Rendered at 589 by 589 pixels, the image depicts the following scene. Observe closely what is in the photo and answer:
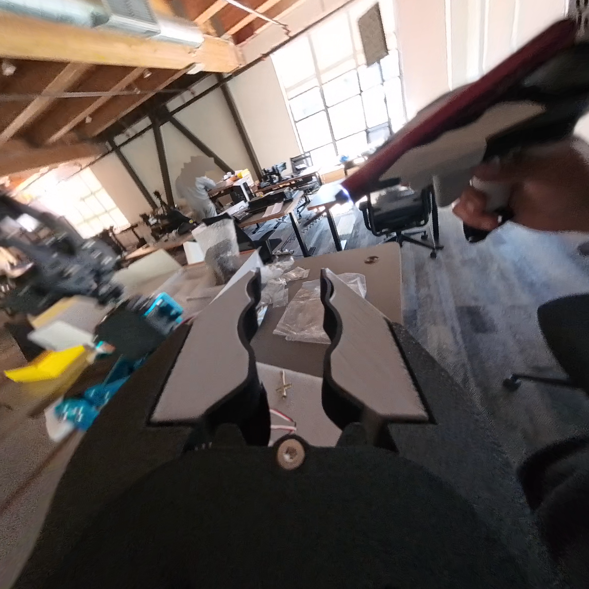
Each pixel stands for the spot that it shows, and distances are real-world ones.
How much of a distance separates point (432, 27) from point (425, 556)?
6.618 m

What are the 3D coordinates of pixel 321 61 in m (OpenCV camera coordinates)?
(0.527, -4.625, 4.911)

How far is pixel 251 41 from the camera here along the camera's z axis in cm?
498.1

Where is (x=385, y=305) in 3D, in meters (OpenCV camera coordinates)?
(0.167, 0.020, 0.456)

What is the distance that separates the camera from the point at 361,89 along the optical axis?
4995 millimetres

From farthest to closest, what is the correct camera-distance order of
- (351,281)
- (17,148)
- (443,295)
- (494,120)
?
(17,148)
(443,295)
(351,281)
(494,120)

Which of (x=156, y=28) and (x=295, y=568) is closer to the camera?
(x=295, y=568)

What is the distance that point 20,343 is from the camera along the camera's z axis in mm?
1794

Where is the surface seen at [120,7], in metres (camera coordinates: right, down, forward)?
(-1.630, -2.687, 2.313)

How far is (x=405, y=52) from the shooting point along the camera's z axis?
4.469m

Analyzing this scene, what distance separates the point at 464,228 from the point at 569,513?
0.272 meters

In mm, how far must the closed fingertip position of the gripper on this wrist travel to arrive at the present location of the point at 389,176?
95

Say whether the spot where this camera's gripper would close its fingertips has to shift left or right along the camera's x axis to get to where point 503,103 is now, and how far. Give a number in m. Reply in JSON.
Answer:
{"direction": "right", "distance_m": 0.138}

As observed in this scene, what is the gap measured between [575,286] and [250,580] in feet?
7.680

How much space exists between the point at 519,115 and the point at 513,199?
0.331ft

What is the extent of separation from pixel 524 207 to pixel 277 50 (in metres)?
6.783

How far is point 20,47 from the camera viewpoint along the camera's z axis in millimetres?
2150

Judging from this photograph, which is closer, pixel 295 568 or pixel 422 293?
pixel 295 568

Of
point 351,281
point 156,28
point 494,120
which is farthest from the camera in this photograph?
point 156,28

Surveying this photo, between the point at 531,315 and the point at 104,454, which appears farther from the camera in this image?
the point at 531,315

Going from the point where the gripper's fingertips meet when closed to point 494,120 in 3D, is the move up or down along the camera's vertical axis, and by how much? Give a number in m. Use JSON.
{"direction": "up", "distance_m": 0.095}

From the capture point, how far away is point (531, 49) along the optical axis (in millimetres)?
155

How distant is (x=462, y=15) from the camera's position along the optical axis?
4037 millimetres

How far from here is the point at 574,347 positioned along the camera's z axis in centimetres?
87.4

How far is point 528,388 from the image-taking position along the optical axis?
1.196 metres

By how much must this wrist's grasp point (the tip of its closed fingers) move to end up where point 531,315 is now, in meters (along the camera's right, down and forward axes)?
(1.440, 0.144, 1.347)

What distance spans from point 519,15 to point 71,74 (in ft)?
18.695
